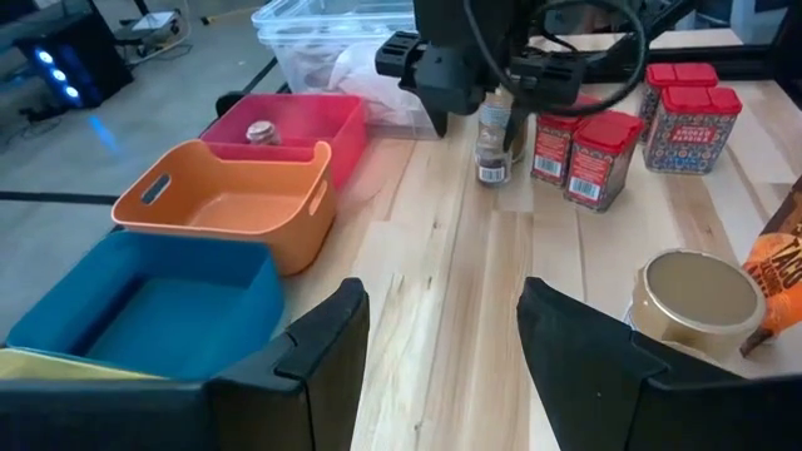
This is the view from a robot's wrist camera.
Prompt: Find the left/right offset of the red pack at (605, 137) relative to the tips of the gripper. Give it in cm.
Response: right: 18.0

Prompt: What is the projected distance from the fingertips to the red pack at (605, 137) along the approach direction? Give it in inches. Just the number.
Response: 11.6

